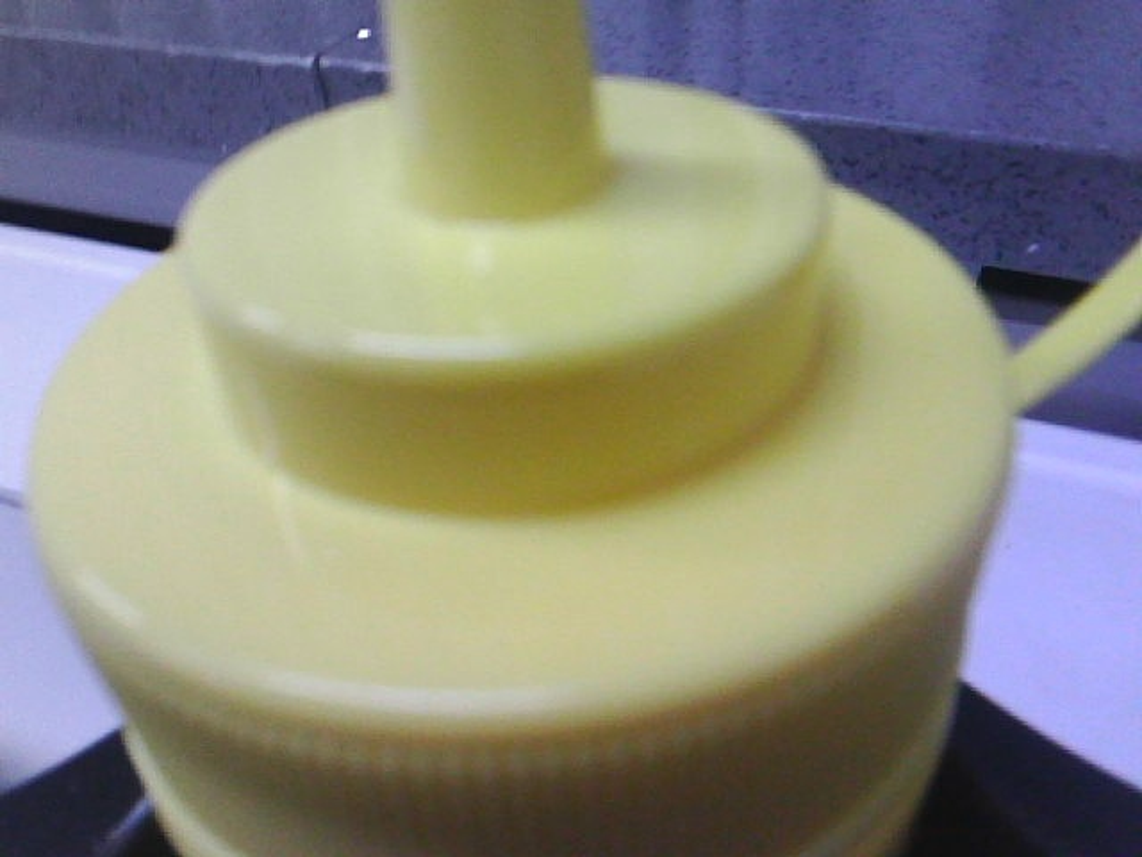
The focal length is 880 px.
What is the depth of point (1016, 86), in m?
0.273
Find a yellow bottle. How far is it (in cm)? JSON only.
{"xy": [521, 486], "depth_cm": 5.7}
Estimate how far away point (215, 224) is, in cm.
6.7
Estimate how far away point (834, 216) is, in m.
0.084
